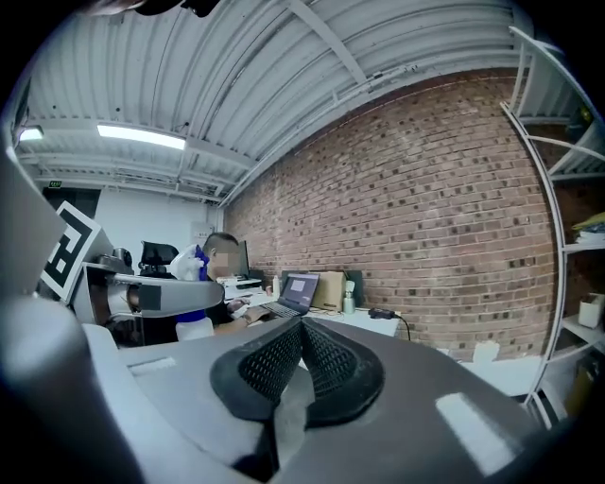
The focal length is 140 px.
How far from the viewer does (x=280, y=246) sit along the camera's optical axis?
5.287 feet

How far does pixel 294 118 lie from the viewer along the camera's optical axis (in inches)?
58.29

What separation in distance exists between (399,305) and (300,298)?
2.119ft

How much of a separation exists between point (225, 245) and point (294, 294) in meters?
0.559

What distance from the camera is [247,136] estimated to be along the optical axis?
1.680 meters

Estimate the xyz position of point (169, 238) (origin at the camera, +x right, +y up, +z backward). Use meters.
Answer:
(-2.849, 0.046, -2.392)

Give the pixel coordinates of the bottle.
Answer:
[194, 269]

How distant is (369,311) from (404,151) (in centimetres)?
107.5

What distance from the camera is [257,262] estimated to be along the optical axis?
1.934m

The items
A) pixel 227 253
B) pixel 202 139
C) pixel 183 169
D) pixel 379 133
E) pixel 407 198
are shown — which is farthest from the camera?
pixel 183 169

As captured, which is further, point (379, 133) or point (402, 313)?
point (379, 133)

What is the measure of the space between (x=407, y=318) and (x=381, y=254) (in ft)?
1.466

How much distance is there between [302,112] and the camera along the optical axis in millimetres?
1387

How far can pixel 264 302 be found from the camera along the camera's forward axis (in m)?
1.040

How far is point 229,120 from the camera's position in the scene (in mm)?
1369

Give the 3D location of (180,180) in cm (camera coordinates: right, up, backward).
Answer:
(-209.0, 103.3, -187.1)

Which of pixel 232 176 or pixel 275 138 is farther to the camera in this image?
pixel 232 176

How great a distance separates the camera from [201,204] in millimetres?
2943
